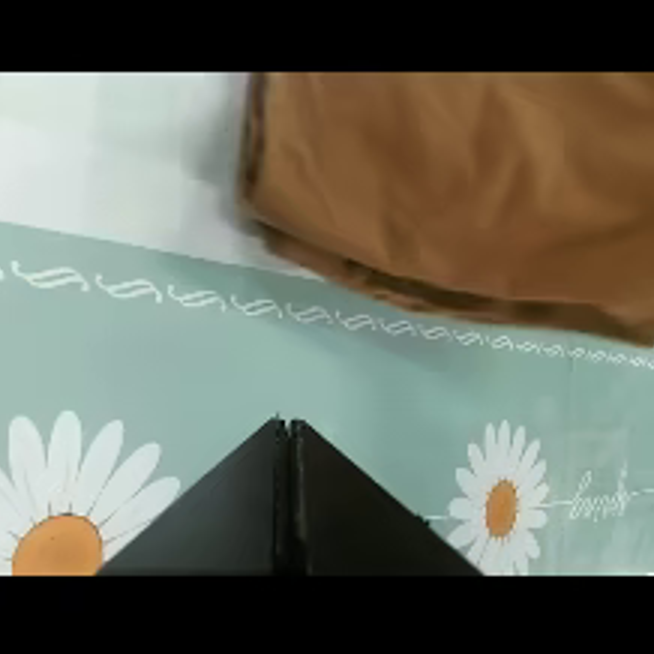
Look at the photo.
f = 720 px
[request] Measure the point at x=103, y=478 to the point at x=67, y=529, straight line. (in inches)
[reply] 1.0 in
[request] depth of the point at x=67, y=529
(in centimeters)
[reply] 28.6 cm
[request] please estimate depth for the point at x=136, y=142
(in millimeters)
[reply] 312 mm
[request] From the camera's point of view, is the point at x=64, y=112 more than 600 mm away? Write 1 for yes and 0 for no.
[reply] 0
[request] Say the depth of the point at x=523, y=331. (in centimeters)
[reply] 51.6 cm
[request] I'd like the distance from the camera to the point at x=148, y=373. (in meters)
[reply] 0.313 m
